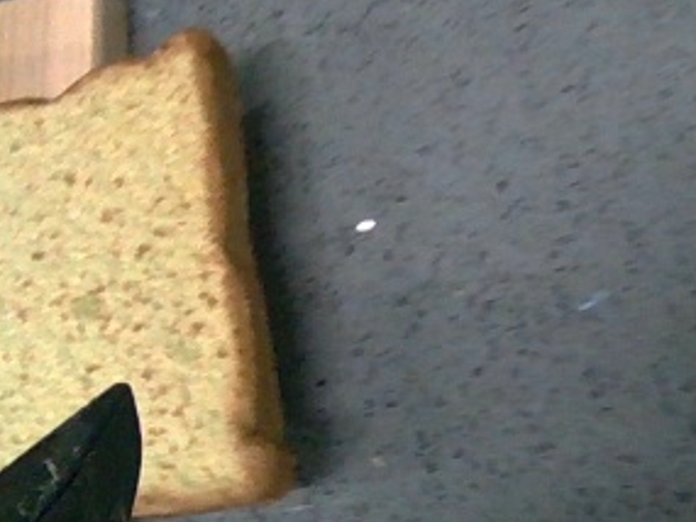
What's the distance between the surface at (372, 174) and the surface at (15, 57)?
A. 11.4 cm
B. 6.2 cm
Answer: A.
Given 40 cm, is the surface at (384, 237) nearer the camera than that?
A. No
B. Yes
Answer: B.
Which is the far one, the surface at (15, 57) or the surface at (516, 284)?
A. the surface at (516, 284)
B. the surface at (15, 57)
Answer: B.
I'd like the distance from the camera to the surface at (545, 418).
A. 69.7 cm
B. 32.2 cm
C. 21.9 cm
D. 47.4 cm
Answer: C.
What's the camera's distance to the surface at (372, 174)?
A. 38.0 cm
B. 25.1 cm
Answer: B.
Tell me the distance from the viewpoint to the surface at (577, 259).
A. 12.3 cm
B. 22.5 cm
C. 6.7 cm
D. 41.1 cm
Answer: B.
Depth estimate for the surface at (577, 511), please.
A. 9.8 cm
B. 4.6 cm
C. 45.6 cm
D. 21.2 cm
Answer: D.
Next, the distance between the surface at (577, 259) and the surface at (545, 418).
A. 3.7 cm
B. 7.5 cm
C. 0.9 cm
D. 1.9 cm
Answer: A.
